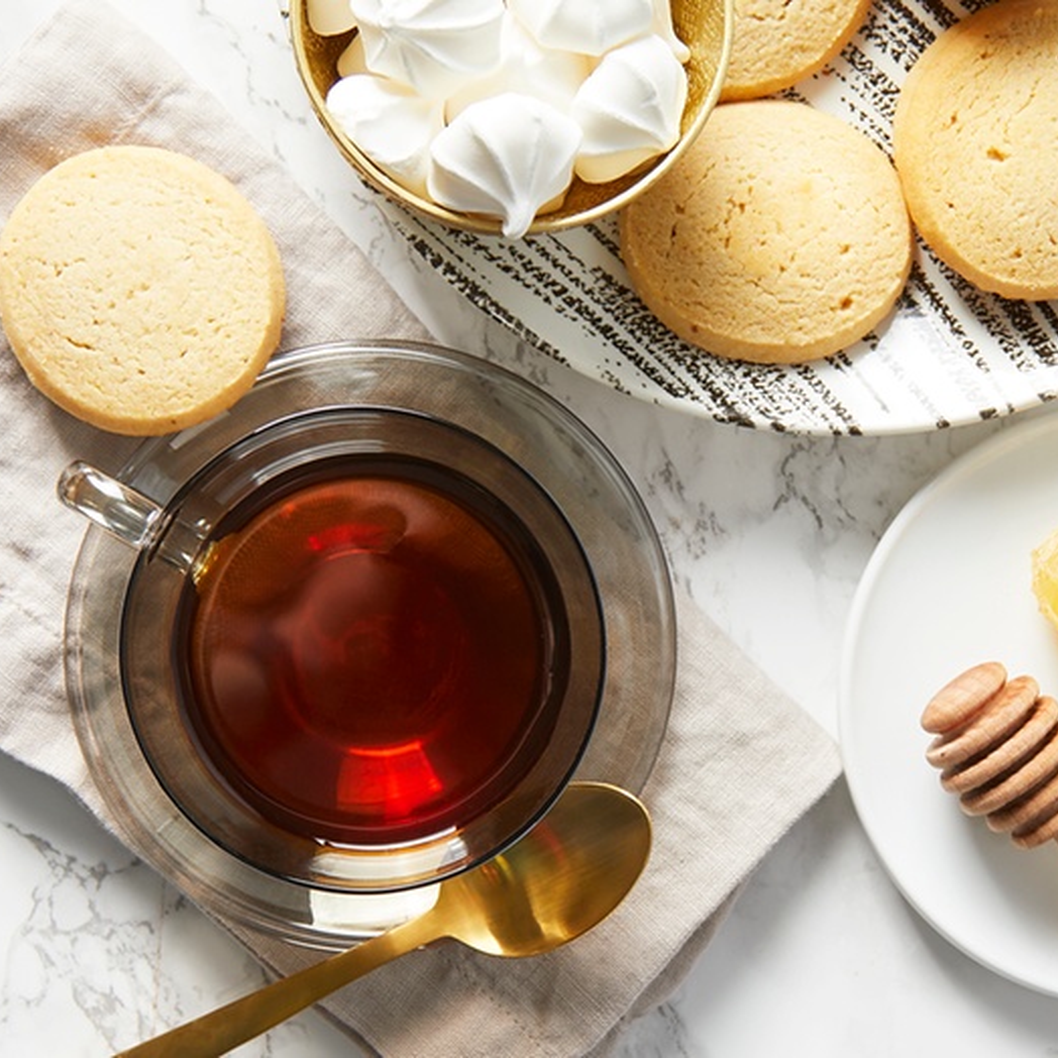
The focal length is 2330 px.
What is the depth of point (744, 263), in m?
0.56
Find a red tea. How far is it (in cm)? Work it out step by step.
Location: (370, 651)
Edges: (281, 824), (463, 481)
Span in the image = sqrt((463 - 281)^2 + (824 - 481)^2) = 388 px
Real span: about 9.0 cm
Distance from the camera = focal length * real span / span in the image = 2330 * 9.0 / 388 = 54.0 cm
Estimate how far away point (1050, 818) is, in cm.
56.6
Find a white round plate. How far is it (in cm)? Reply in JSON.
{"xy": [994, 614], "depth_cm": 58.7}
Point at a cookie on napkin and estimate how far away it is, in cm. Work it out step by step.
Location: (140, 289)
Edges: (35, 182), (241, 394)
Span in the image = sqrt((241 - 35)^2 + (394 - 182)^2) = 296 px
Real span: about 6.9 cm
Distance from the camera = focal length * real span / span in the image = 2330 * 6.9 / 296 = 54.3 cm
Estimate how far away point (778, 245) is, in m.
0.56
